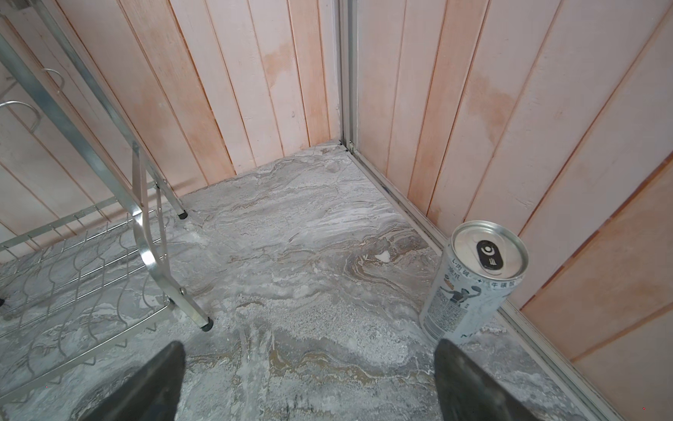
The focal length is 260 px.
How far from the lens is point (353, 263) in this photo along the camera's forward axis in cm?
38.4

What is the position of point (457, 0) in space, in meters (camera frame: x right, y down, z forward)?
(0.136, -0.225, 0.308)

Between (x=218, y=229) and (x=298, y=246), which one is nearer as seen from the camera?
(x=298, y=246)

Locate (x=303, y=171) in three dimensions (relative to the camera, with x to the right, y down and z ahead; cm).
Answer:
(-7.4, -7.7, 53.3)

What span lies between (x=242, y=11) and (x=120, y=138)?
1.003 feet

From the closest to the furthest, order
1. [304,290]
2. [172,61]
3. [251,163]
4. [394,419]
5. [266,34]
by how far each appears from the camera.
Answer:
1. [394,419]
2. [304,290]
3. [172,61]
4. [266,34]
5. [251,163]

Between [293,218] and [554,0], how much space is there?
0.382m

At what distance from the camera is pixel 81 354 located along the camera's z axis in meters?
0.304

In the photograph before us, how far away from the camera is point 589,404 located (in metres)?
0.283

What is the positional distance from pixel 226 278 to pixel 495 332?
358 millimetres

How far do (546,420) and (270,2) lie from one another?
62.6 cm

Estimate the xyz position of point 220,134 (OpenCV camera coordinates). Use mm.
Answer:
(-244, -148, 506)

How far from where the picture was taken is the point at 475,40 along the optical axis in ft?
1.006

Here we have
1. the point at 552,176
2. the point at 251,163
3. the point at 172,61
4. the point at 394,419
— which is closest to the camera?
the point at 394,419

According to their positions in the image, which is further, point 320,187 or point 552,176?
point 320,187

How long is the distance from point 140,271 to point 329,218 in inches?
12.86

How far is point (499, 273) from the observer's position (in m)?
0.206

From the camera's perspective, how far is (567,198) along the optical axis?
0.284 m

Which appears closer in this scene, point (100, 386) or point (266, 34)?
point (100, 386)

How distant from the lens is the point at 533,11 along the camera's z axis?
0.255 m

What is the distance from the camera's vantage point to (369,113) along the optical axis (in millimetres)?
540

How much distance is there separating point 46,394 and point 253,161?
467mm

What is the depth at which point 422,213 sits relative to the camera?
0.458 meters
